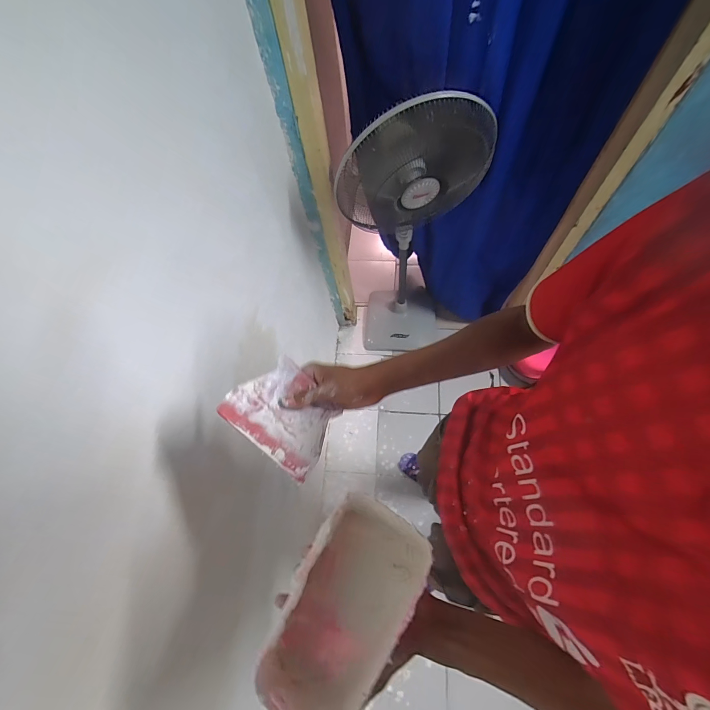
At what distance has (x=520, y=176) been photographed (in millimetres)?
1312

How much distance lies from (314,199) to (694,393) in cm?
119.5

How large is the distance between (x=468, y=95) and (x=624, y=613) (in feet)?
3.139

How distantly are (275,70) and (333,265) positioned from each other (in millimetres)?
823

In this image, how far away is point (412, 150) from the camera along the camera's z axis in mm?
836

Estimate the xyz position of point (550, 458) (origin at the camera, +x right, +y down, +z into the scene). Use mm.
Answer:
(174, 92, 295)

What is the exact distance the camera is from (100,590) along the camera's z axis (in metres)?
0.848

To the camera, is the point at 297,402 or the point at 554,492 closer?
the point at 554,492

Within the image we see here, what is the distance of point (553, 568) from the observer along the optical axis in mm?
284

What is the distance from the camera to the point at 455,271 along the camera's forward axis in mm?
1863

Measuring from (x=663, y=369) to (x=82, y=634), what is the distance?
47.65 inches

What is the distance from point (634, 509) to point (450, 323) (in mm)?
1869

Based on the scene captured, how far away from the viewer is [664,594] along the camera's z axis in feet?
0.631

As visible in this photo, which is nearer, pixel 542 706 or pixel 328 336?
pixel 542 706

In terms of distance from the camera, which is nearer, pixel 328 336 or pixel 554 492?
pixel 554 492

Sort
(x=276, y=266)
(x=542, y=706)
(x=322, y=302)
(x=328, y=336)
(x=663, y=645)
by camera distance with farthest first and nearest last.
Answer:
(x=328, y=336), (x=322, y=302), (x=276, y=266), (x=542, y=706), (x=663, y=645)

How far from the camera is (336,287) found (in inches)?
67.08

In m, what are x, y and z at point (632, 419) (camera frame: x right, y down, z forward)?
(0.182, 0.043, 0.217)

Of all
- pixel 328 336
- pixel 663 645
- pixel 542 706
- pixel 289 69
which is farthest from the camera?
pixel 328 336

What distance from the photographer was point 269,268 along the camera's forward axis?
5.229 feet

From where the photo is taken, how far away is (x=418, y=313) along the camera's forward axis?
2001mm

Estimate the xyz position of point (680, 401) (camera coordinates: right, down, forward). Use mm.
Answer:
(190, 27, 192)

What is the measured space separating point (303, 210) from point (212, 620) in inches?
51.89
